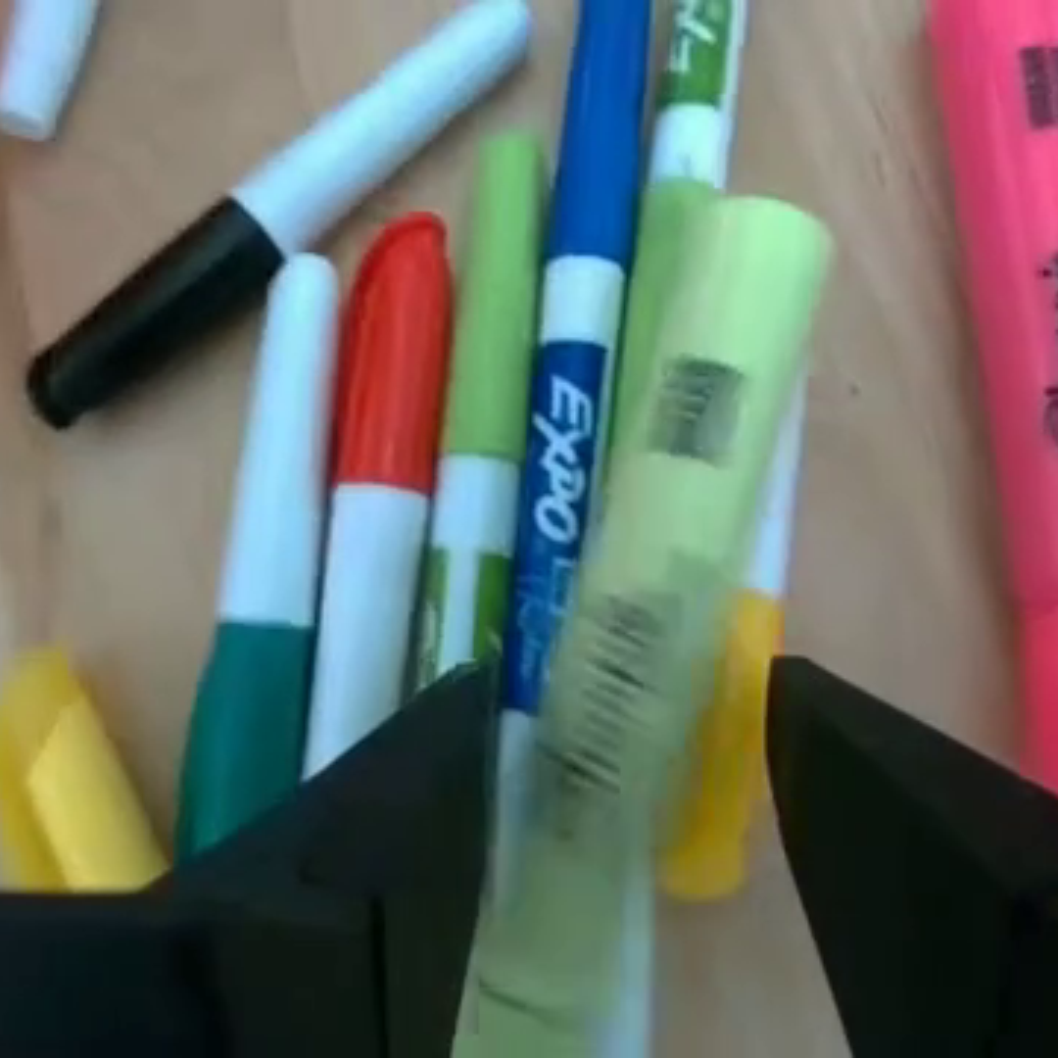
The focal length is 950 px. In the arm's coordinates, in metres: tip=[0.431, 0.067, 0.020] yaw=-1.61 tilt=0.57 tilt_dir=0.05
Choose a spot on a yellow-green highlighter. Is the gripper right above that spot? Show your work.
Yellow-green highlighter: at (659, 530)
Where the gripper would land: (622, 693)
Error right in the image ≈ 0.005 m
Error up in the image ≈ 0.018 m
Image right, in the arm's axes = (cos(yaw), sin(yaw)) = (cos(-1.61), sin(-1.61)) = (-0.039, -0.999)
Image up, in the arm's axes = (-sin(yaw), cos(yaw)) = (0.999, -0.039)
Move = error right · image right + error up · image up = 0.005 · (-0.039, -0.999) + 0.018 · (0.999, -0.039) = (0.018, -0.006) m
New position = tip + move = (0.431, 0.067) + (0.018, -0.006) = (0.449, 0.061) m
Length of the move = √(0.018² + (-0.006)²) = 0.019 m
Lined up (within 0.02 m)? 0.019 < 0.02, so yes
